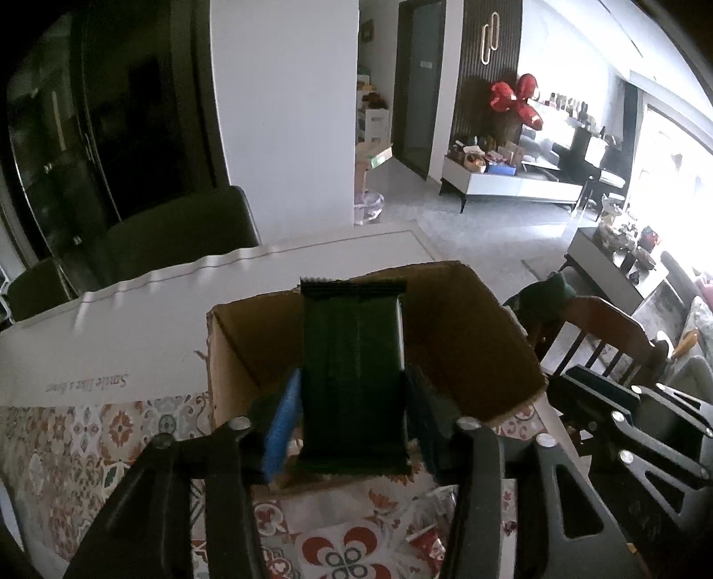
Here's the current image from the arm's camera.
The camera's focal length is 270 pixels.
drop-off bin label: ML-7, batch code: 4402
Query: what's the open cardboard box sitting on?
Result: A table with a patterned cover
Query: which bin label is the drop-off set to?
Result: The drop-off bin label is ML-7.
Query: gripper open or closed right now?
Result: Closed on a dark green packet
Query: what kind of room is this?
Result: Home dining and living area
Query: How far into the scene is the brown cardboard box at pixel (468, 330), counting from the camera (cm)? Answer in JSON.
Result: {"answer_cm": 26}
